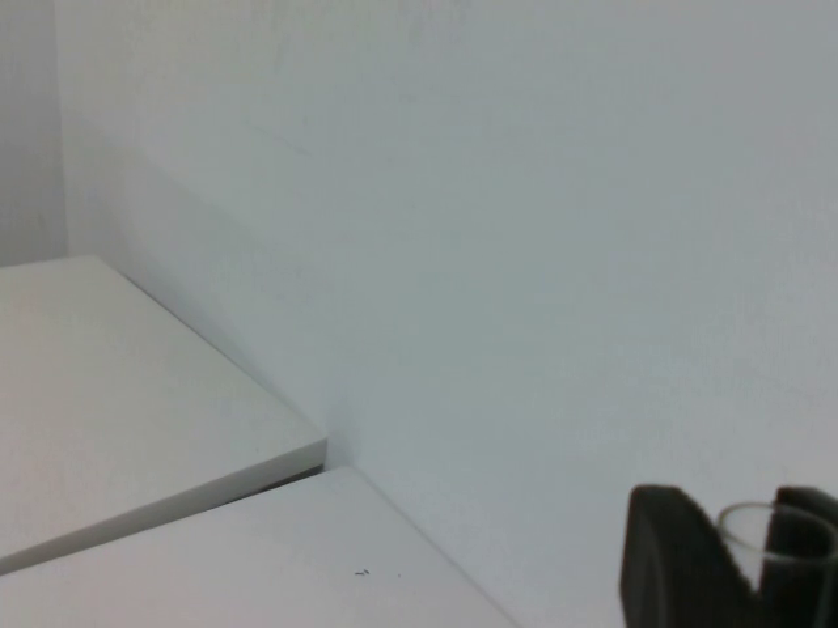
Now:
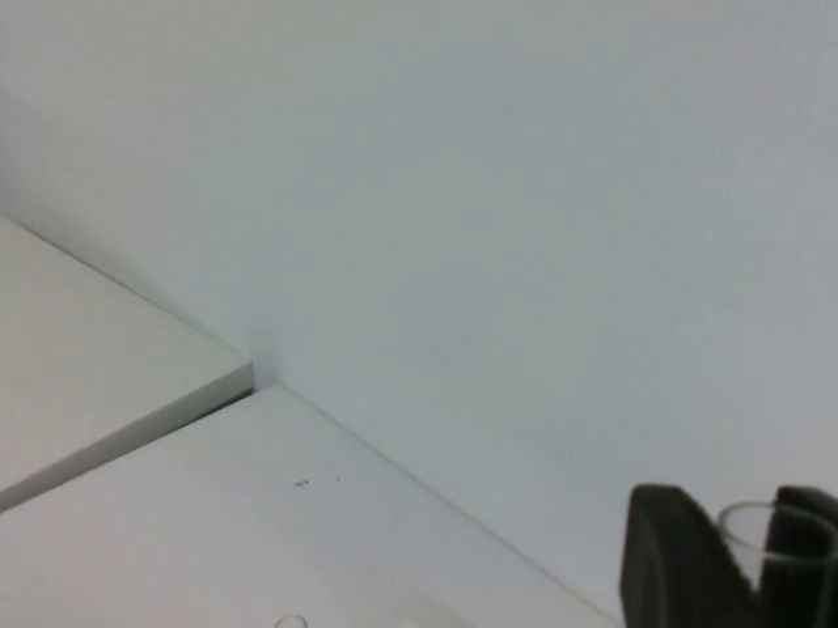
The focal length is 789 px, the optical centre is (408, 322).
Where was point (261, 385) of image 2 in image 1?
[332, 463]
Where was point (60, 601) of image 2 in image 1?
out of view
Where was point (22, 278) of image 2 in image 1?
[120, 326]
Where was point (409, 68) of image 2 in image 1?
[535, 178]
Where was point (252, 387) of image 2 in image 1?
[322, 464]
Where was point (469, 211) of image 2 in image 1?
[577, 322]
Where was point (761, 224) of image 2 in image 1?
out of view
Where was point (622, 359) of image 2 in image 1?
[725, 497]
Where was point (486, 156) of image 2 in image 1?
[603, 271]
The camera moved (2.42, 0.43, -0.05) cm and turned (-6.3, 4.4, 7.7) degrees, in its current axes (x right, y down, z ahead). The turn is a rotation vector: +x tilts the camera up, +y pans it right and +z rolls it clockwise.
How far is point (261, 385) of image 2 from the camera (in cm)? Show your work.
Match in image 1: (332, 463)
Lens distortion: small
Without the rotation = (332, 463) rotated by (6.3, -4.4, -7.7) degrees = (286, 389)
Parallax in x = 286 - 261 = 25 px
Pixels from centre = 286 - 408 = -122 px
Depth = (focal length * move right - pixels from centre * move ahead) / parallax = (789 * 2.42 - (-122) * (-0.05)) / 25 = (1909.38 - 6.1) / 25 = 1903.28 / 25 = 76.1 cm
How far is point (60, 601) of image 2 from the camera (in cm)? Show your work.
Match in image 1: out of view, so can't triangulate
Estimated depth ~ 53.9 cm
